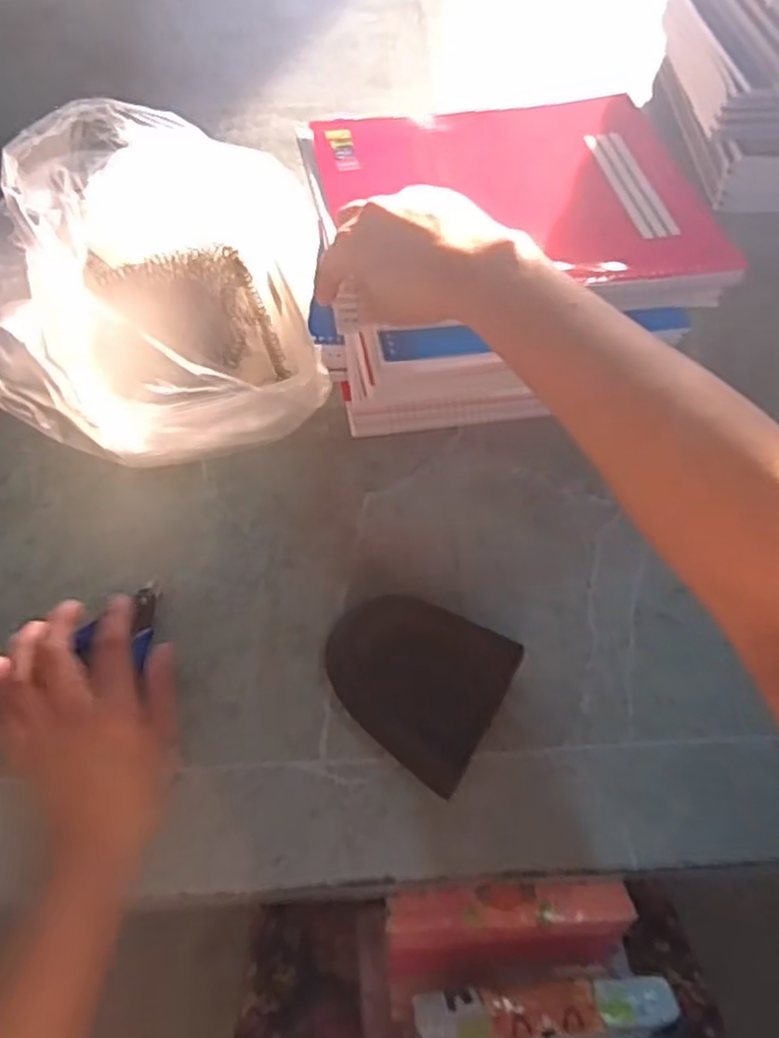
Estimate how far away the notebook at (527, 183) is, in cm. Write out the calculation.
Endpoints: (323, 205), (700, 197)
True span ~ 26.1 cm
Span in the image = sqrt((700 - 323)**2 + (205 - 197)**2) = 377 px
Focal length ~ 740 px
Distance = focal length * true span / span in the image = 740 * 26.1 / 377 = 51.2 cm
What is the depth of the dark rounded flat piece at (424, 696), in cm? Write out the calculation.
Endpoints: (328, 634), (492, 722)
True span ~ 11.4 cm
Span in the image = sqrt((492 - 328)**2 + (722 - 634)**2) = 186 px
Distance = focal length * true span / span in the image = 740 * 11.4 / 186 = 45.4 cm
